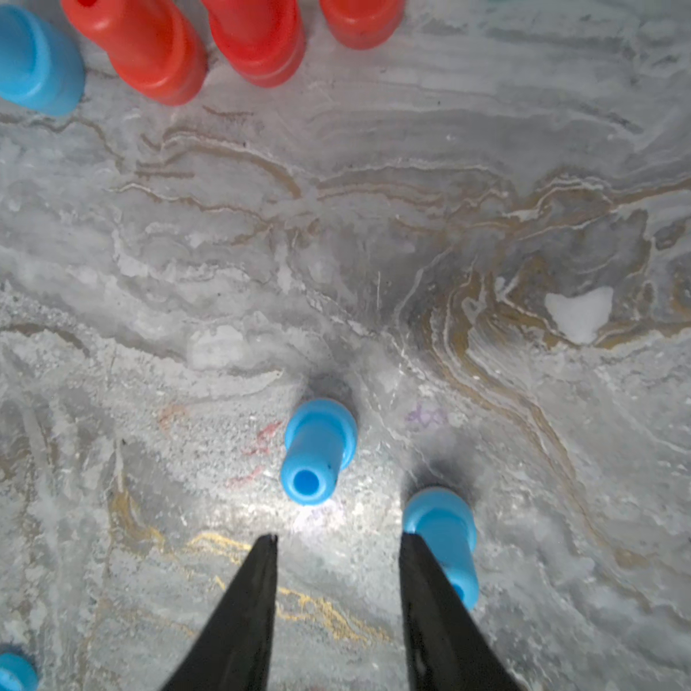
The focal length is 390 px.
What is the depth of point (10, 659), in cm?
19.0
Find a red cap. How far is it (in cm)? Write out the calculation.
Position in the image: (257, 30)
Opposite edges: (216, 43), (304, 43)
Size in pixels = 304 − 216 = 88 px
True size ≈ 2.6 cm
Depth = focal length × true size ÷ size in pixels = 390 × 2.6 ÷ 88 = 11.5 cm
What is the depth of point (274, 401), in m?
0.15
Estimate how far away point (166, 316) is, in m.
0.15
